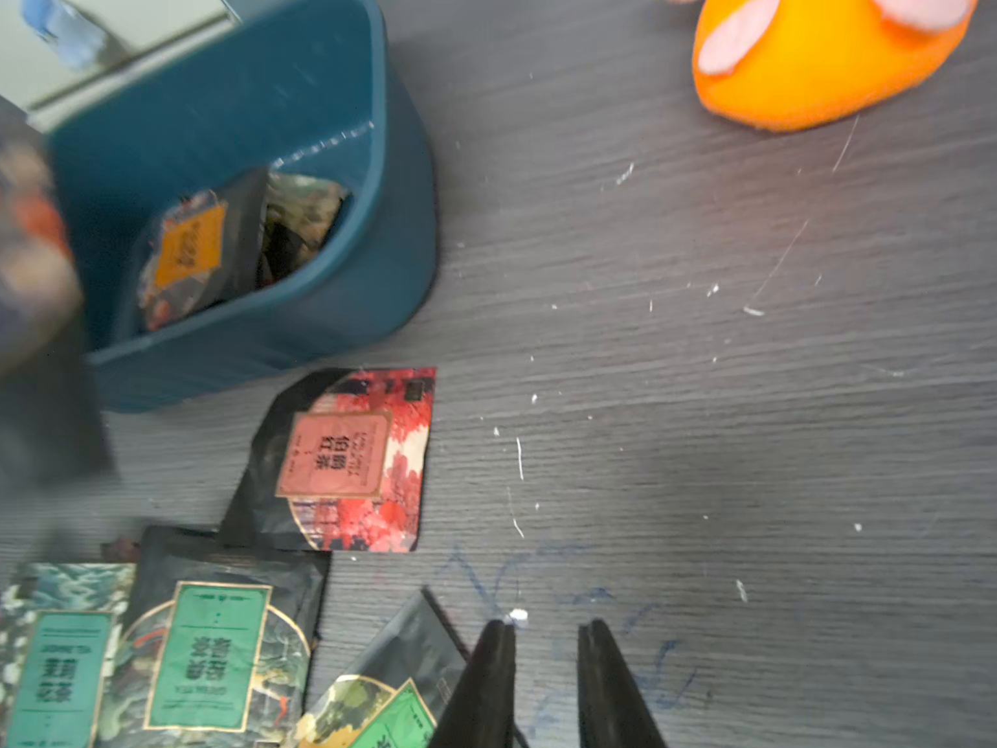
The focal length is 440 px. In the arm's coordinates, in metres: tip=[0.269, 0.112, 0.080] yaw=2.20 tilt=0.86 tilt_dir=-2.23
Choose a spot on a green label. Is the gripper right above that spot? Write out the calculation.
Green label: at (202, 684)
Spot straight below the gripper: (619, 610)
Offset right in the image ≈ -0.160 m
Offset up in the image ≈ -0.028 m
Image right, in the arm's axes = (cos(yaw), sin(yaw)) = (cos(2.20), sin(2.20)) = (-0.589, 0.808)
Image up, in the arm's axes = (-sin(yaw), cos(yaw)) = (-0.808, -0.589)
Move = offset right × image right + offset up × image up = -0.160 × (-0.589, 0.808) + (-0.028) × (-0.808, -0.589) = (0.117, -0.113) m
Goal = tip + move = (0.269, 0.112) + (0.117, -0.113) = (0.386, -0.001) m
Length of the move = √(0.117² + (-0.113)²) = 0.163 m
Lined up (within 0.02 m)? 0.163 ≥ 0.02, so no
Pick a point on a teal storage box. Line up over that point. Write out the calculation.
Teal storage box: at (289, 95)
Spot straight below the gripper: (619, 610)
Offset right in the image ≈ -0.166 m
Offset up in the image ≈ 0.243 m
Image right, in the arm's axes = (cos(yaw), sin(yaw)) = (cos(2.20), sin(2.20)) = (-0.589, 0.808)
Image up, in the arm's axes = (-sin(yaw), cos(yaw)) = (-0.808, -0.589)
Move = offset right × image right + offset up × image up = -0.166 × (-0.589, 0.808) + 0.243 × (-0.808, -0.589) = (-0.099, -0.277) m
Goal = tip + move = (0.269, 0.112) + (-0.099, -0.277) = (0.170, -0.165) m
Length of the move = √((-0.099)² + (-0.277)²) = 0.294 m
Lined up before moving (within 0.02 m)? 0.294 ≥ 0.02, so no
